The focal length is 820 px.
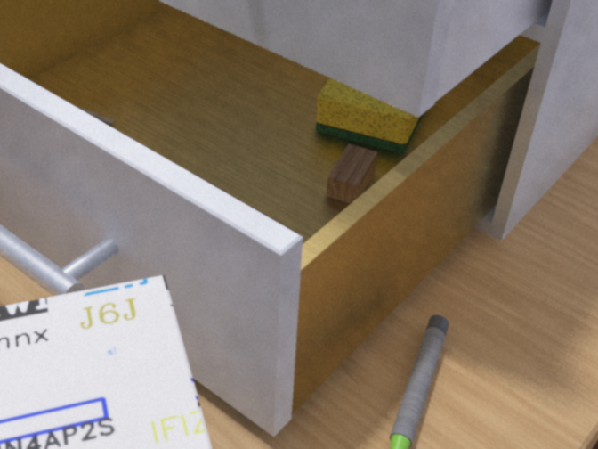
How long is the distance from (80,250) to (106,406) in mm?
172

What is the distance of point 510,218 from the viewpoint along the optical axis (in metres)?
0.459

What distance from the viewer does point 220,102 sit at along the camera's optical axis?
1.764 ft

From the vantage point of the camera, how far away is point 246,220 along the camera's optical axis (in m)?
0.289

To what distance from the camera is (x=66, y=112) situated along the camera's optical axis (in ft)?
1.094

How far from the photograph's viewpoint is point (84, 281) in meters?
0.395

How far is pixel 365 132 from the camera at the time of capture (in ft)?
1.650

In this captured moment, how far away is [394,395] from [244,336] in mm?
97

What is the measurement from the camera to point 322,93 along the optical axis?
500mm

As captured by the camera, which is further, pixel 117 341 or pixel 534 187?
pixel 534 187

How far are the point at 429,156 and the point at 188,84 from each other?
0.245m

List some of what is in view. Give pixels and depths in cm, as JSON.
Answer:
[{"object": "block", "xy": [351, 174], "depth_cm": 46.4}, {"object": "pen", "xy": [418, 383], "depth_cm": 37.7}]

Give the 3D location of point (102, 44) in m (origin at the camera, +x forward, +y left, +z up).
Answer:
(0.586, 0.142, 0.130)

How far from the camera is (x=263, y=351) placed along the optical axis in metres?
0.320

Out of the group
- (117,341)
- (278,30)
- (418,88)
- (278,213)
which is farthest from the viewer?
(278,213)

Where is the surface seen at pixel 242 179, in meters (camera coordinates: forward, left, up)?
(0.479, 0.033, 0.026)

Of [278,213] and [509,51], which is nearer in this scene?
[278,213]

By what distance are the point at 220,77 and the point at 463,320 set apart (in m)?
0.247
